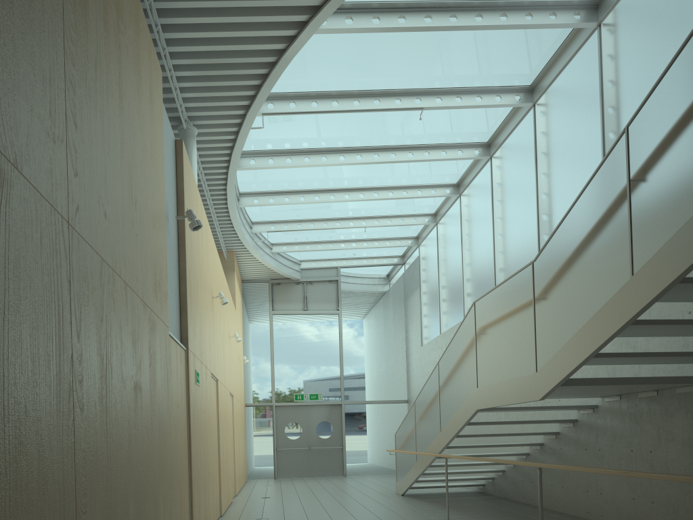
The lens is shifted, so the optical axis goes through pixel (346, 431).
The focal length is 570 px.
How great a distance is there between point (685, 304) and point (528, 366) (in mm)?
1643

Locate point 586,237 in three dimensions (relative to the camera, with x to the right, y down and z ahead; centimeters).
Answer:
(178, -145, 427)

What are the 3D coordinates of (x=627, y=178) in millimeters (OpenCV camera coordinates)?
(1834, -1659, 3760)

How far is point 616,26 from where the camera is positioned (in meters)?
6.43

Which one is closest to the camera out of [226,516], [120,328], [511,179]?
[120,328]

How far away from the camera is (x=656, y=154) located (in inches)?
137

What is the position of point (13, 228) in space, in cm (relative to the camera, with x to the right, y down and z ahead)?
(-108, -66, 186)

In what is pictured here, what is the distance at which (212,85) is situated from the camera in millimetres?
6727

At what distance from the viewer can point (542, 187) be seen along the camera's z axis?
8.27 meters

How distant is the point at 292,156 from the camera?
971 centimetres

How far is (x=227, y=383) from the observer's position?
33.3 feet

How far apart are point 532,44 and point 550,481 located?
576 centimetres

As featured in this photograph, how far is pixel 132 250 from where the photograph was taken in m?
3.47

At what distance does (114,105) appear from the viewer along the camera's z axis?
3.15m

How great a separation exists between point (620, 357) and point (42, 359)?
4.03m

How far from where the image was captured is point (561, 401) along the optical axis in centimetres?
784

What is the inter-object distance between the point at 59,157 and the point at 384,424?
1468 cm

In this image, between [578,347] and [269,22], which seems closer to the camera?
[578,347]

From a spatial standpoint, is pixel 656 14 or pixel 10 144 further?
pixel 656 14

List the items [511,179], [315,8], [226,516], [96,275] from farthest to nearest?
[511,179] > [226,516] > [315,8] > [96,275]

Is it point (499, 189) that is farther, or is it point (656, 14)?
point (499, 189)

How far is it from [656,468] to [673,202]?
3344mm

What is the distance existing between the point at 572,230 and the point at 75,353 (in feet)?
12.3
